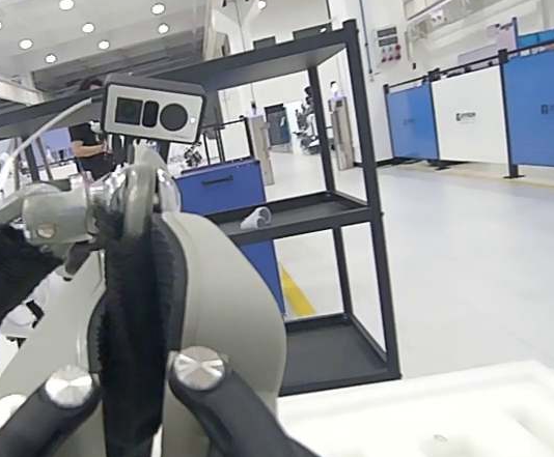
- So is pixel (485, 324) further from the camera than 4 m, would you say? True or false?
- False
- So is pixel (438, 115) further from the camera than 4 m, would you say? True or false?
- True
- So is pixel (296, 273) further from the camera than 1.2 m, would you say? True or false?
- True
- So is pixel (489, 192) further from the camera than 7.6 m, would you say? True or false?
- False
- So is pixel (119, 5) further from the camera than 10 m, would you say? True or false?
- False
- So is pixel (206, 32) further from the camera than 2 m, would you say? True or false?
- True
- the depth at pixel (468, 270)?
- 2.77 m
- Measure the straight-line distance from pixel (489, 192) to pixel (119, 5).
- 4.62 m
